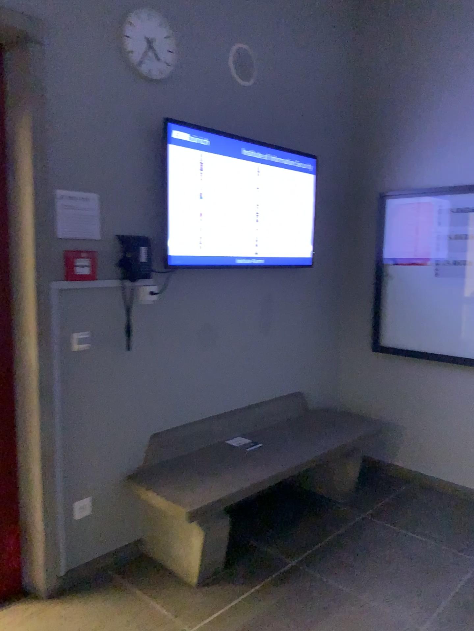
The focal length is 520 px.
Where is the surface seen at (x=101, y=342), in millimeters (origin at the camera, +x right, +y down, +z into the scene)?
(-639, 162, 2486)

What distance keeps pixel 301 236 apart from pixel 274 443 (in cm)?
133

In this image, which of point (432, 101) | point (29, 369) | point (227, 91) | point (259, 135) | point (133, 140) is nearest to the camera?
point (29, 369)

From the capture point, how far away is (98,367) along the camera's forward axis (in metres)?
2.49

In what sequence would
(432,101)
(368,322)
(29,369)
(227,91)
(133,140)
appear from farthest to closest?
(368,322) → (432,101) → (227,91) → (133,140) → (29,369)

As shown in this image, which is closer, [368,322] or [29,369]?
[29,369]

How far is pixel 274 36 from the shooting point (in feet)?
10.5

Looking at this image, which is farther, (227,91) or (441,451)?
(441,451)

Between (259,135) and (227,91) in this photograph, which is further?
(259,135)

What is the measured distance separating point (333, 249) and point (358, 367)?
0.90 meters

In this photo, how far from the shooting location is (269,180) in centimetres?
316

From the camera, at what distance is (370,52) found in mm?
3670

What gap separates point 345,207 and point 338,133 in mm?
526

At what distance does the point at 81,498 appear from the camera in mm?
2479

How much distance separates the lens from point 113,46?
7.88 ft

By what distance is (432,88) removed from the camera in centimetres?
338

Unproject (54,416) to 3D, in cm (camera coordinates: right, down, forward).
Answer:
(-80, 48, 231)

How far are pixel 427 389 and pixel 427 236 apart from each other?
3.35ft

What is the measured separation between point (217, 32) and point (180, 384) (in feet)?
6.35

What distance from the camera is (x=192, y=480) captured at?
249 centimetres

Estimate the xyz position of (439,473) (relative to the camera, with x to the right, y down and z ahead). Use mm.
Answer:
(1354, 1098, 3492)

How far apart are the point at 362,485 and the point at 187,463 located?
142cm

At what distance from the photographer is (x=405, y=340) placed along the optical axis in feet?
11.9
